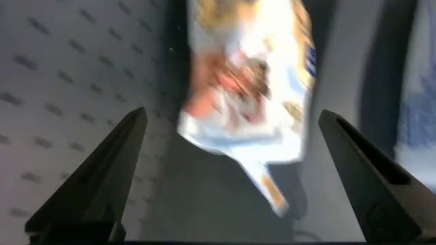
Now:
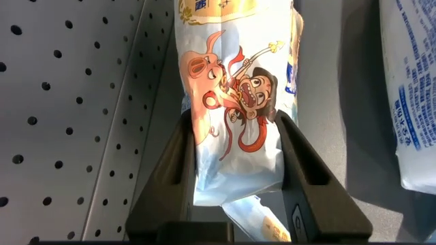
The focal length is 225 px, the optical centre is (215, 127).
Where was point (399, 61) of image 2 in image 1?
[418, 65]
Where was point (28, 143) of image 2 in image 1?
[90, 103]
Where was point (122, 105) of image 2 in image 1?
[160, 75]
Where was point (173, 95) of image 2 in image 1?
hidden
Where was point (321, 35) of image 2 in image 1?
[353, 26]
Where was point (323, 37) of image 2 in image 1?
[355, 27]
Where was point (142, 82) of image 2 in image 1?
[178, 55]
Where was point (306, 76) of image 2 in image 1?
[330, 66]
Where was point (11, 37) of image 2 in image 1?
[80, 17]
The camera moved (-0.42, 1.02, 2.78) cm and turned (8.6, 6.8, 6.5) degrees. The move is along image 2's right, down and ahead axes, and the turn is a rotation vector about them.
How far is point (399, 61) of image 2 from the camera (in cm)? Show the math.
In image 1: (418, 65)
Lens distortion: small
With the camera's turn undone = (418, 65) rotated by (-8.6, -6.8, -6.5) degrees = (363, 86)
Disparity in x = 363 - 399 = -36 px
Pixels from centre = 363 - 215 = 148 px
Depth = (focal length * move right - pixels from centre * move ahead) / disparity = (225 * (-0.42) - 148 * 2.78) / (-36) = (-94.5 - 411.44) / (-36) = -505.94 / (-36) = 14.1 cm
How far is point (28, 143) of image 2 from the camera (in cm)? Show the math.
In image 1: (90, 103)
Lens distortion: small
With the camera's turn undone = (90, 103) rotated by (-8.6, -6.8, -6.5) degrees = (52, 153)
Disparity in x = 52 - 28 = 24 px
Pixels from centre = 52 - 215 = -163 px
Depth = (focal length * move right - pixels from centre * move ahead) / disparity = (225 * (-0.42) - (-163) * 2.78) / 24 = (-94.5 - (-453.14)) / 24 = 358.64 / 24 = 14.9 cm
